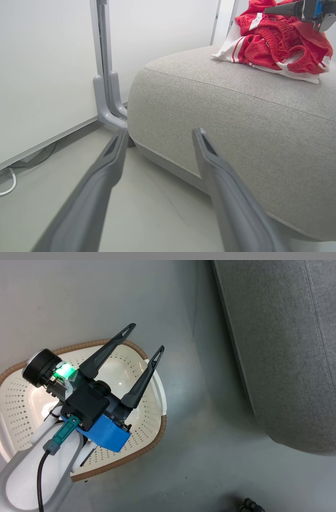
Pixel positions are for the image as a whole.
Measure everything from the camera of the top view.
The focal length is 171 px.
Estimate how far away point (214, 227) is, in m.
0.432
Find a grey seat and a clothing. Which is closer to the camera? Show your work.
Grey seat: pixel (256, 122), depth ~ 29.9 cm
Clothing: pixel (273, 45), depth ~ 33.2 cm
Compare the depths: 29.9 < 33.2
Closer to the camera: grey seat
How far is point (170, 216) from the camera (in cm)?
45.5
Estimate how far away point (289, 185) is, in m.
0.294
